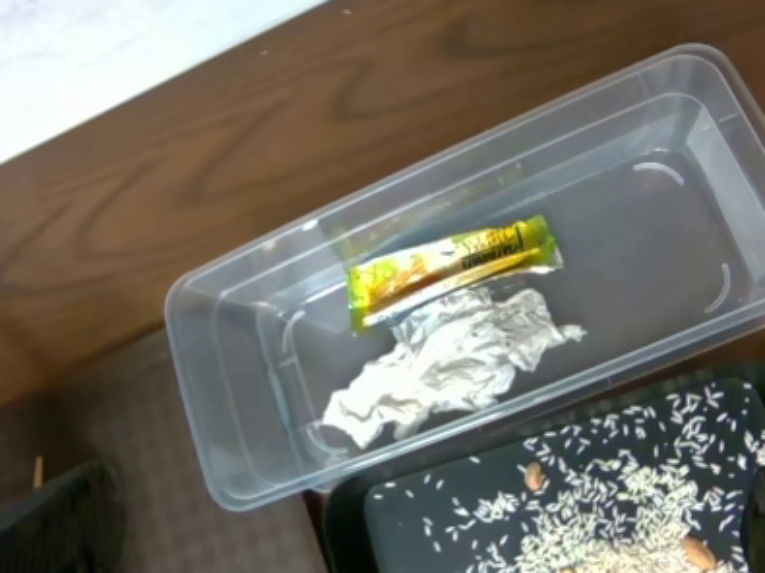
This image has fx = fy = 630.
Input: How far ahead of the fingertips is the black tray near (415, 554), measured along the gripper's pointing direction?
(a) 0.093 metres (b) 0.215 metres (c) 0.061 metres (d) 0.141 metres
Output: b
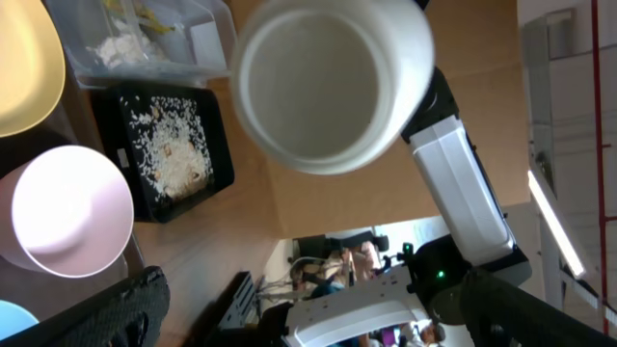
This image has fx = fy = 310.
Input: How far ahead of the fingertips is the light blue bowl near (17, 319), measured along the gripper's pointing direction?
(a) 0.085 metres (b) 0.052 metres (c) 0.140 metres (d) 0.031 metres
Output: a
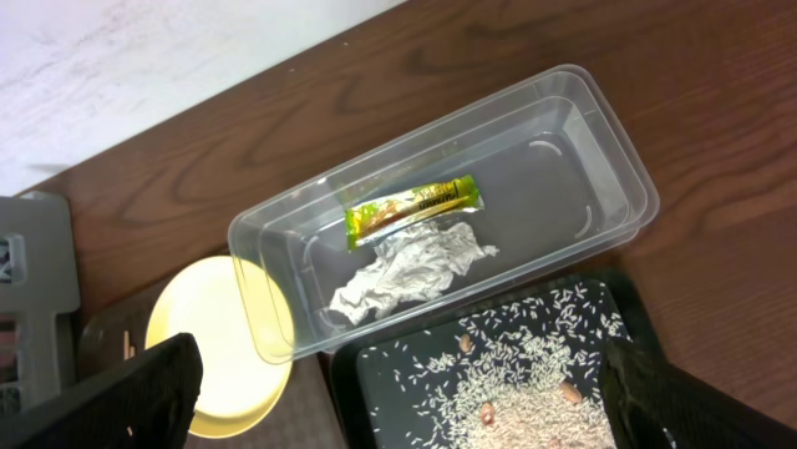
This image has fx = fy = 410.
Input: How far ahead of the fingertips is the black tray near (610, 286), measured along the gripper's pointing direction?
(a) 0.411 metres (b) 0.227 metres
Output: b
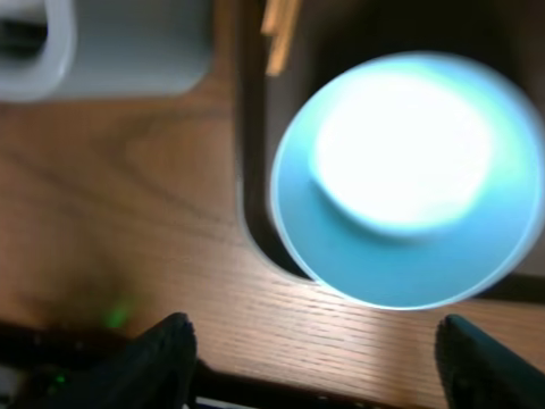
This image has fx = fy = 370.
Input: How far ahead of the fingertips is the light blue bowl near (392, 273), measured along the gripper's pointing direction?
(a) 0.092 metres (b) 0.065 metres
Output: a
